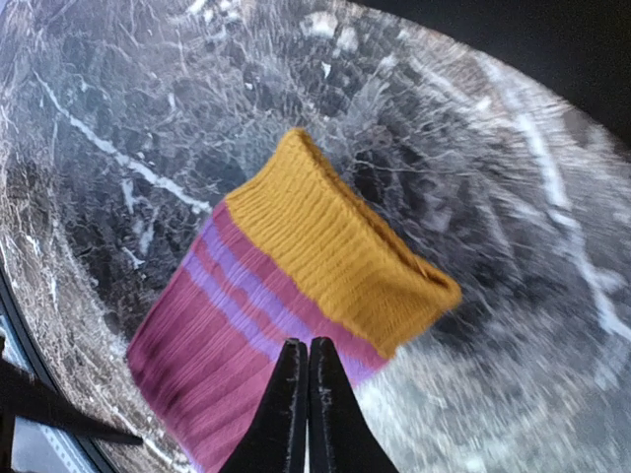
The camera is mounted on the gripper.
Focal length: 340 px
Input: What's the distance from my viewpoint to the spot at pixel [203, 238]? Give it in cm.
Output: That's 12.6 cm.
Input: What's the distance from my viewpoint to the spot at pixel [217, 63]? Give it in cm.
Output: That's 14.3 cm.
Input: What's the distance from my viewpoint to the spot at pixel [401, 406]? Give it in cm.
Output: That's 12.5 cm.
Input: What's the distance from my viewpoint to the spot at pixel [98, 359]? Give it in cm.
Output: That's 19.5 cm.
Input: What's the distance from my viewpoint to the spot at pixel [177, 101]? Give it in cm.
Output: That's 15.2 cm.
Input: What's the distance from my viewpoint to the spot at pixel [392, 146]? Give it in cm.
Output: That's 11.9 cm.
